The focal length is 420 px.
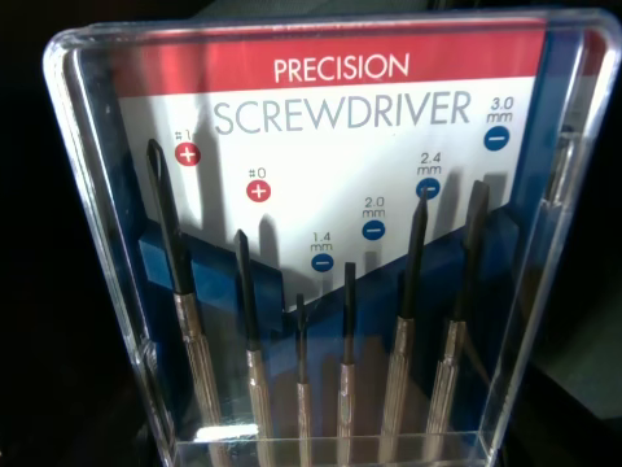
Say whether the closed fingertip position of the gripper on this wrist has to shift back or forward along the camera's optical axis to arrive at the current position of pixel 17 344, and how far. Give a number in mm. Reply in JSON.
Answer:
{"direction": "forward", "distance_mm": 35}

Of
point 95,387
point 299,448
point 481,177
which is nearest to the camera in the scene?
point 481,177

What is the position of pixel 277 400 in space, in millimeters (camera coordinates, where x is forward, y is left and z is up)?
(79, 6, -31)

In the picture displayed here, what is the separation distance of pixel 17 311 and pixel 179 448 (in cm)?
8.9

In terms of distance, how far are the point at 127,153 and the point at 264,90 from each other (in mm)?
22

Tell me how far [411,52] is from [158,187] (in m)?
0.039

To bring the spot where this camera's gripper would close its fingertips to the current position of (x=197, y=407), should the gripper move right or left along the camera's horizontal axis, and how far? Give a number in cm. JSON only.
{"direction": "left", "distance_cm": 1.8}

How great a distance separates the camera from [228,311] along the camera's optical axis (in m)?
0.070

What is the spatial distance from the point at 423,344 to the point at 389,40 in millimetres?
49

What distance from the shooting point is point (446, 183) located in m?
0.062

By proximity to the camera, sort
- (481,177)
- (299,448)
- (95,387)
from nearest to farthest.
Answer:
(481,177)
(299,448)
(95,387)

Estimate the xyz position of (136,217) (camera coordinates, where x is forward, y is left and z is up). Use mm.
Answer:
(63, 27, 2)

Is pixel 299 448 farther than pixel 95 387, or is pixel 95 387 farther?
pixel 95 387

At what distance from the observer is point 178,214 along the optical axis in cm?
6.3

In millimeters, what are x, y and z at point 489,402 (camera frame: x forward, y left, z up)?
(73, -30, -29)

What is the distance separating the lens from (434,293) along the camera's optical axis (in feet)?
0.225

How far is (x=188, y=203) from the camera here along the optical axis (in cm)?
6.3

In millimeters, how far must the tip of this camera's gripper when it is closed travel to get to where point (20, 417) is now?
94

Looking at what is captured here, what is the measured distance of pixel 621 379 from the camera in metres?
0.152

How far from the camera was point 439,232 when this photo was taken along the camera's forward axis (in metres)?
0.065

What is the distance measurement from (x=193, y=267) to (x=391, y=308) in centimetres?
3.3

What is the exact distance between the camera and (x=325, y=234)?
6.5 centimetres

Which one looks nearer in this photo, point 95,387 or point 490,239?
point 490,239

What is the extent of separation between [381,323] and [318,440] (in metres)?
0.030

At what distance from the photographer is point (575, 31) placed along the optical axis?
0.173ft

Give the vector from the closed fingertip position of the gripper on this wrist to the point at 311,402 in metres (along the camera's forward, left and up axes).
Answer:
(-0.016, -0.003, 0.003)

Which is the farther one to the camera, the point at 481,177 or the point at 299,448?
the point at 299,448
